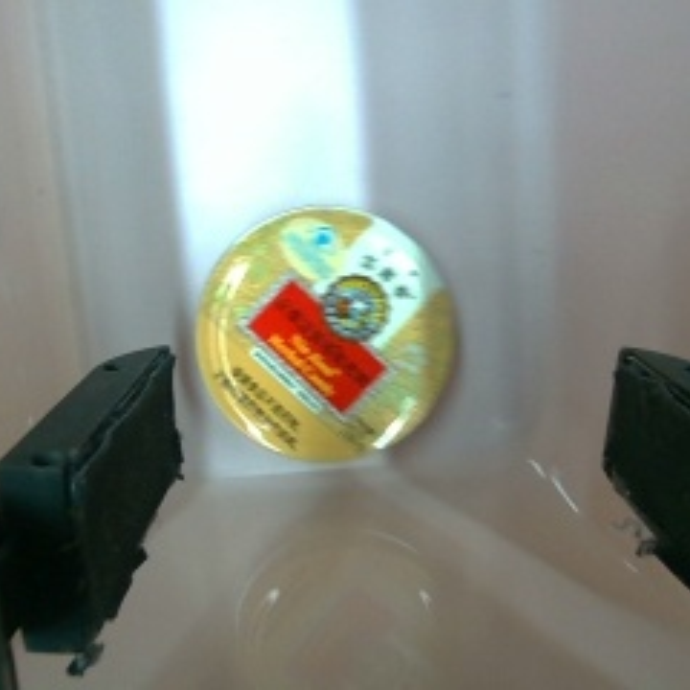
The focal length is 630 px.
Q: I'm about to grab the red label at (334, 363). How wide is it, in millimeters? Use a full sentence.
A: The red label at (334, 363) has a width of 14mm.
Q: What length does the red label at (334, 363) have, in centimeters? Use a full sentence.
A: Based on the photo, the length of the red label at (334, 363) is estimated at 3.5cm.
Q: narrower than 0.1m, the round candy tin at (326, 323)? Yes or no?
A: Yes.
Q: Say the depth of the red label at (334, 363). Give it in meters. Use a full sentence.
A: The z-distance from the camera to the red label at (334, 363) is 0.168m.
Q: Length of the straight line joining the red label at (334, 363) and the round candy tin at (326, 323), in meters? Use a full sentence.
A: A straight line from the red label at (334, 363) to the round candy tin at (326, 323) would be 0.011m long.
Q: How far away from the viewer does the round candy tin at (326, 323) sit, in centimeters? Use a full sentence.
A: From the lens, the round candy tin at (326, 323) is about 16.6cm away.
